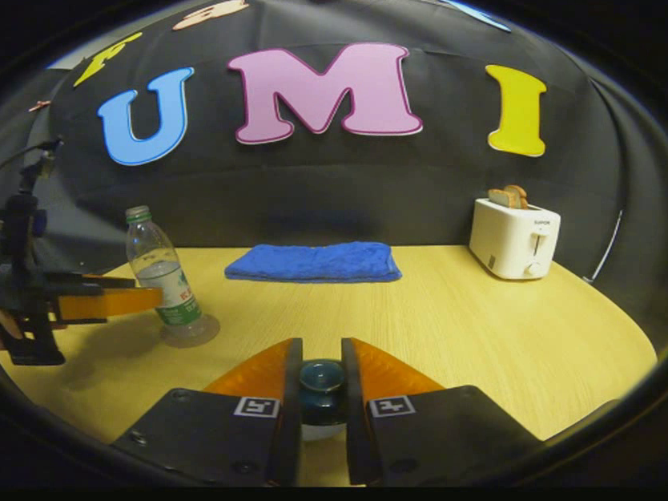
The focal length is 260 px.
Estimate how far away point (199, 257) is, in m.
0.652
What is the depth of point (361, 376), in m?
0.095
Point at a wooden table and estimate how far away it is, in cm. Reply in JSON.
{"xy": [448, 330], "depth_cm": 31.6}
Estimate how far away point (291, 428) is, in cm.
6.1
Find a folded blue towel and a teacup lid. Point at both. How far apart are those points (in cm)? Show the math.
Folded blue towel: at (313, 264), depth ~ 54.2 cm
Teacup lid: at (322, 379), depth ~ 10.3 cm
Gap across the image ~ 3.4 cm
Depth gap = 54.2 - 10.3 = 43.9 cm
Distance = sqrt(gap across the image**2 + depth gap**2) = sqrt(3.4**2 + 43.9**2) = 44.0 cm
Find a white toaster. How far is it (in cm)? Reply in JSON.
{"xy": [514, 239], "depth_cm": 37.2}
